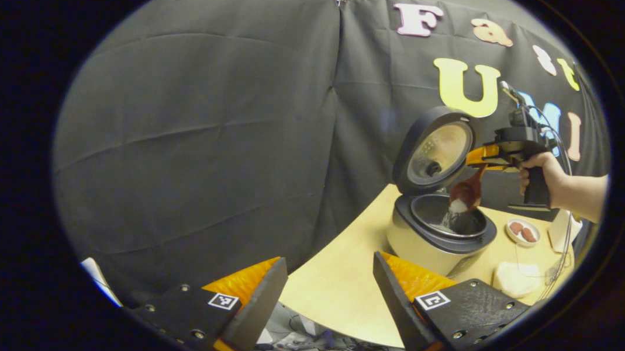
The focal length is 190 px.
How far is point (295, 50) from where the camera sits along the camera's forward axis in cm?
67.9

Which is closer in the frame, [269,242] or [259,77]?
[259,77]

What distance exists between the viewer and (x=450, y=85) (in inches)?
23.71

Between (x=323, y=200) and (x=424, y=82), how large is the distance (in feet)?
3.041

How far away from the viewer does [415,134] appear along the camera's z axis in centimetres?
34.1

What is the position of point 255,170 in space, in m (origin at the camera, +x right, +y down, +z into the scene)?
(-0.232, -0.023, 0.730)

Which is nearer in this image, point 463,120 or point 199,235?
point 463,120

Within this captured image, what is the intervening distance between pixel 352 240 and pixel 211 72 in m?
0.787

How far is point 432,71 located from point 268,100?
79.5 centimetres

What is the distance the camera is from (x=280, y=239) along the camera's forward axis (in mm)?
900

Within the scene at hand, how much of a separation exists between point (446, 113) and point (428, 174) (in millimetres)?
213

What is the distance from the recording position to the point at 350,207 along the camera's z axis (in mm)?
1124

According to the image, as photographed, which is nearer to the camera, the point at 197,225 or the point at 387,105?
the point at 197,225

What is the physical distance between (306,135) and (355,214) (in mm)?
627

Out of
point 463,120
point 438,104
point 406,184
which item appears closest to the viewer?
point 463,120

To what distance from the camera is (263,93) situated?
66.0 centimetres

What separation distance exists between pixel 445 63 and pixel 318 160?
89.2 cm

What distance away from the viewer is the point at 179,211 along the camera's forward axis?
53.9 centimetres

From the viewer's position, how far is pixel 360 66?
2.668ft

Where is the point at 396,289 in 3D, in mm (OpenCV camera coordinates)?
(46, 76, 81)

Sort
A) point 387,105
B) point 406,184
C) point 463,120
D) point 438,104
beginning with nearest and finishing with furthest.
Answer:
1. point 463,120
2. point 406,184
3. point 438,104
4. point 387,105

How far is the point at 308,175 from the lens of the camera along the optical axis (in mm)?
934

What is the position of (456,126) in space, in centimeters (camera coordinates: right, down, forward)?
(33.5, -13.1, 32.6)
